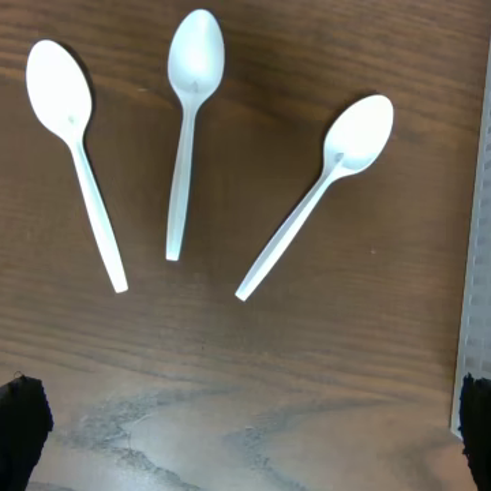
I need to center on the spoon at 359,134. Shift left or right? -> In this image, the spoon at 359,134 sits on the gripper's right.
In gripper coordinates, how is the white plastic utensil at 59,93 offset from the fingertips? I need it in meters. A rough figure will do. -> In the end effector's own frame, reaching the white plastic utensil at 59,93 takes a move of 0.12 m to the left, 0.04 m up and 0.23 m forward.
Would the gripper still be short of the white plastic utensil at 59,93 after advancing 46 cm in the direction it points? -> No.
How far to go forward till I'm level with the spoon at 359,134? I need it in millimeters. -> Only counting the approach direction, the spoon at 359,134 is forward of the fingertip plane by 238 mm.
